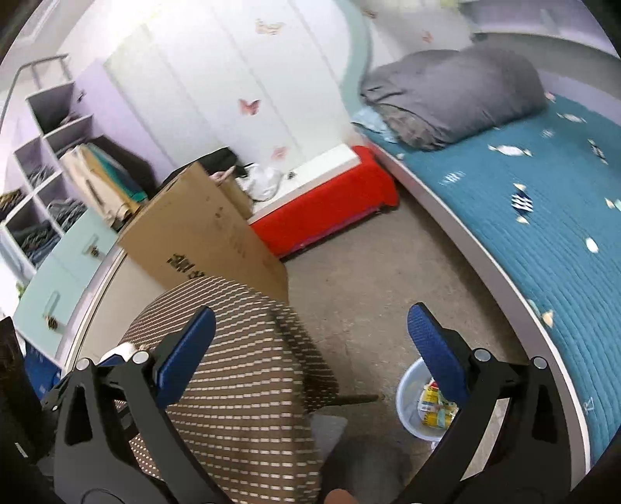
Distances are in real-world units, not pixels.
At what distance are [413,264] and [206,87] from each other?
1485mm

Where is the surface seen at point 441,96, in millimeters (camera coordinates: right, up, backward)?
(486, 533, -683)

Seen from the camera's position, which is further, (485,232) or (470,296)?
(470,296)

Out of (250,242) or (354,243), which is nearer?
(250,242)

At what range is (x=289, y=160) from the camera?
1448 mm

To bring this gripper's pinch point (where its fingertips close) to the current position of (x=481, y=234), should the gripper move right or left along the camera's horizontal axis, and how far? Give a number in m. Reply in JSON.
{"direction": "right", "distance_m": 0.420}

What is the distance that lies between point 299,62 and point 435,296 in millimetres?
1380

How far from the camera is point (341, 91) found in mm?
1212

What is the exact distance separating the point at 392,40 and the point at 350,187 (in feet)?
3.269

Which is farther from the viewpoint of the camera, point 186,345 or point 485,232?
point 485,232

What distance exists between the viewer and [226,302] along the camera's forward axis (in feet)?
1.032

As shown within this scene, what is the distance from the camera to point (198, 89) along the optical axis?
3.579 feet

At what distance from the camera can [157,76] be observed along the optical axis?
972mm

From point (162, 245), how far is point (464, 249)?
43.85 inches

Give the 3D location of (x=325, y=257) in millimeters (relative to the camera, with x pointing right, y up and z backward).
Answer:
(77, -106, -1364)

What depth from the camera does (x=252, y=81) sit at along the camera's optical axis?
3.691ft

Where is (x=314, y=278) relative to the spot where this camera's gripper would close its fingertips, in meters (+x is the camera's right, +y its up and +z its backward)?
(0.013, -0.178, -1.161)

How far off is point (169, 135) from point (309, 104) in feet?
2.955

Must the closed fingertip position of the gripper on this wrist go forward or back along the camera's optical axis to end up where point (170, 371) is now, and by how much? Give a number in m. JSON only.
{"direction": "back", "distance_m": 0.066}

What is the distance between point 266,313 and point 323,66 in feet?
4.501

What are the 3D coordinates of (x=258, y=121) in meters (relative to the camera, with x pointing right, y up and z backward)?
(-0.316, 0.696, -1.277)

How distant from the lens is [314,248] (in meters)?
1.468

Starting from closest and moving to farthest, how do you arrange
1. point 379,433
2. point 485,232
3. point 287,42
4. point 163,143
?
point 485,232, point 379,433, point 287,42, point 163,143

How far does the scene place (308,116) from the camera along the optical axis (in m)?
1.293

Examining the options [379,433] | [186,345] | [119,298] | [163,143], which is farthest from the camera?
[163,143]

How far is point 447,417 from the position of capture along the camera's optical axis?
1.574 feet

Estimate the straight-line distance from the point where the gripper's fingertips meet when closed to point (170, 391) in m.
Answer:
0.087
